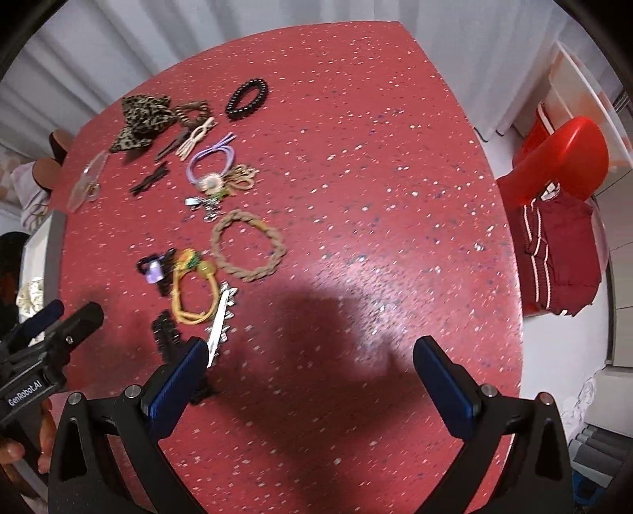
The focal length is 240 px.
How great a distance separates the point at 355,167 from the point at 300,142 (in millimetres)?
55

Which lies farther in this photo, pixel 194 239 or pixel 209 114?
pixel 209 114

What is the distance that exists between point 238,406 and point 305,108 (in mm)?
265

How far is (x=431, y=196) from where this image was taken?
0.544 feet

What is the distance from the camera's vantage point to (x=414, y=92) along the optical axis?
18.8cm

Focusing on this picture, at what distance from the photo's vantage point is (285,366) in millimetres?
157

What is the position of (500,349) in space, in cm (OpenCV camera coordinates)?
(14.4, 6.0, 13.6)

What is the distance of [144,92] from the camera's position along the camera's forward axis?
0.27 m

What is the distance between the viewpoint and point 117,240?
0.672ft

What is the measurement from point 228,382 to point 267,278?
84 mm

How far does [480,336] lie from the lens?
0.464 ft

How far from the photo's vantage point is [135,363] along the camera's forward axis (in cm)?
17.5

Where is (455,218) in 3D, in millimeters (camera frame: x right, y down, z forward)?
(112, -40, 160)

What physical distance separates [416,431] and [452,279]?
11.4cm

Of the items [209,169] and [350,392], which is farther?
[209,169]

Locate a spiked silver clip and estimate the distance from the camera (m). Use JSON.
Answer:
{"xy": [222, 320], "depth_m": 0.162}

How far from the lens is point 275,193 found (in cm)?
18.2

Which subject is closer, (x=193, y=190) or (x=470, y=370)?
(x=470, y=370)
